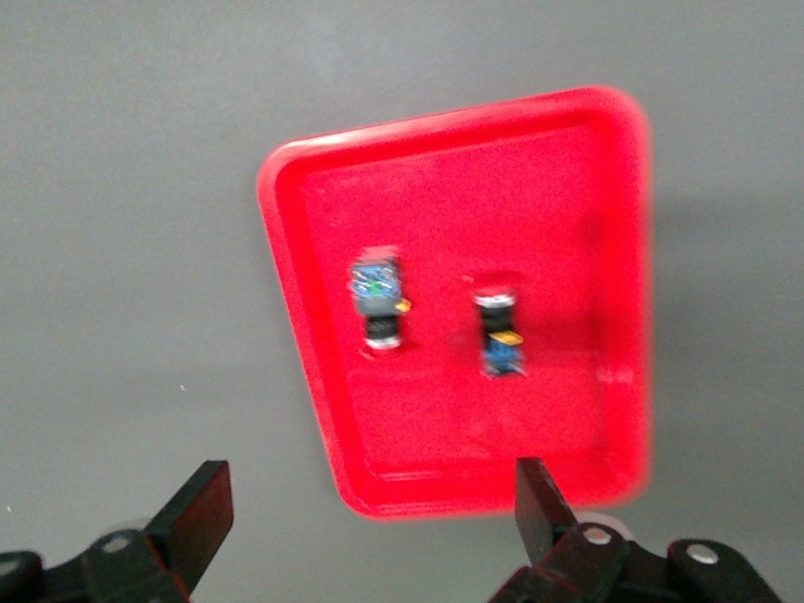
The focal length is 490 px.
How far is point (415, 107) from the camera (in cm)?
34.3
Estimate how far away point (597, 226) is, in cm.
35.9
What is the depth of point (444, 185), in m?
0.36
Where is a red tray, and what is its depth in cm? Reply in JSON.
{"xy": [520, 195], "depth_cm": 35.7}
